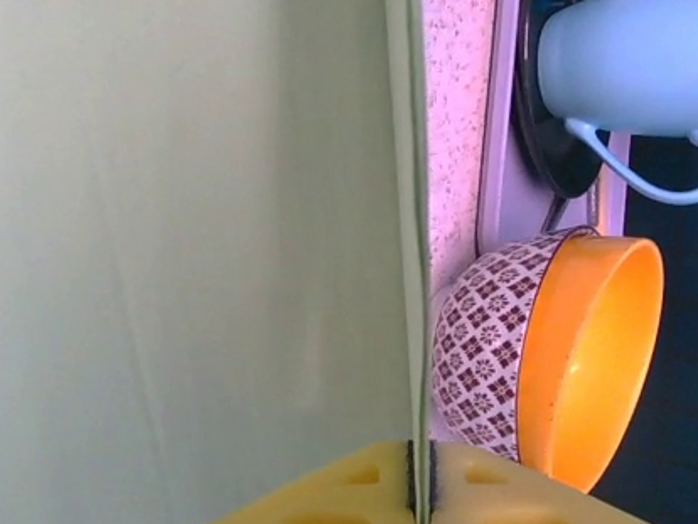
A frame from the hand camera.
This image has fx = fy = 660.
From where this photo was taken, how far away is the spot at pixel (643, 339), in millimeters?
294 millimeters
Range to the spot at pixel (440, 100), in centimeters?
28 centimeters
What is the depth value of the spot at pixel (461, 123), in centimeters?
30 centimeters
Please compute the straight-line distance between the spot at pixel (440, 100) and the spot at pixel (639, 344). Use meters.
0.14 meters
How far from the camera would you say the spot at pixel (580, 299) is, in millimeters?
222 millimeters
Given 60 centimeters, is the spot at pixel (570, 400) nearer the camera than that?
Yes
